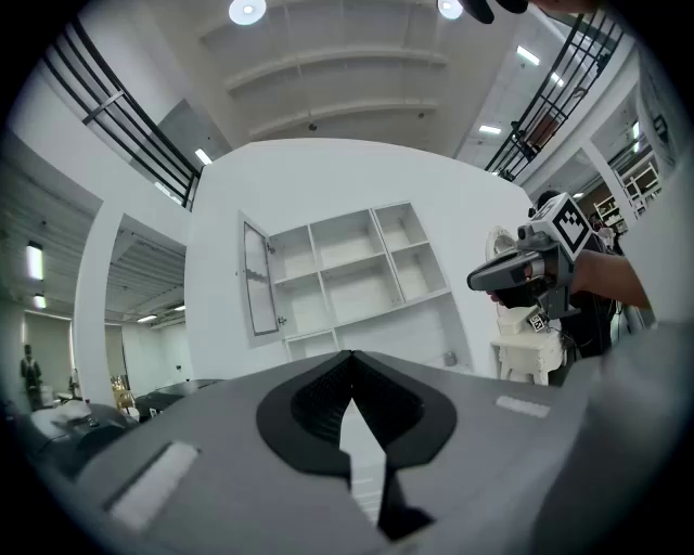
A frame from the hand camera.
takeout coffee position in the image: not found
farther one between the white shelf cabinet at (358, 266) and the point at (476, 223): the point at (476, 223)
